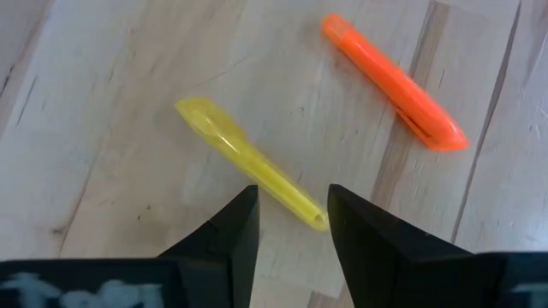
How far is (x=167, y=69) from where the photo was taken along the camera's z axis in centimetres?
13.3

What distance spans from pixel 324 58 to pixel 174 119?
7.8 cm

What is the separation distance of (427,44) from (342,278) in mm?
120

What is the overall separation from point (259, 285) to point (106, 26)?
143 millimetres

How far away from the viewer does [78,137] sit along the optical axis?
130 mm

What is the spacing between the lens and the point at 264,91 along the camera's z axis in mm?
133

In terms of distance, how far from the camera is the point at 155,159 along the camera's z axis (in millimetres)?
130

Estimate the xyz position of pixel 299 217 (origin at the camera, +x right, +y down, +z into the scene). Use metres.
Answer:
(0.012, 0.031, 0.130)

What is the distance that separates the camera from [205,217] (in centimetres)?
12.9

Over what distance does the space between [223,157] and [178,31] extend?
0.214 feet

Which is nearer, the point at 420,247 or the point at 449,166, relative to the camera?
the point at 420,247

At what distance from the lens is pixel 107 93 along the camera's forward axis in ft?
0.43

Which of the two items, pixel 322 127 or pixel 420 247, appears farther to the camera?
pixel 322 127

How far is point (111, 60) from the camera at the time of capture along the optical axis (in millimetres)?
133

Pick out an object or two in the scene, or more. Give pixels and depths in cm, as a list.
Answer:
- orange marker (394,85): 12.6 cm
- yellow marker (248,162): 12.5 cm

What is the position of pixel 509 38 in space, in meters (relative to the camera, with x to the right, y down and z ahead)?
(0.118, -0.056, 0.137)

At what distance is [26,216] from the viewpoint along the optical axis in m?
0.13
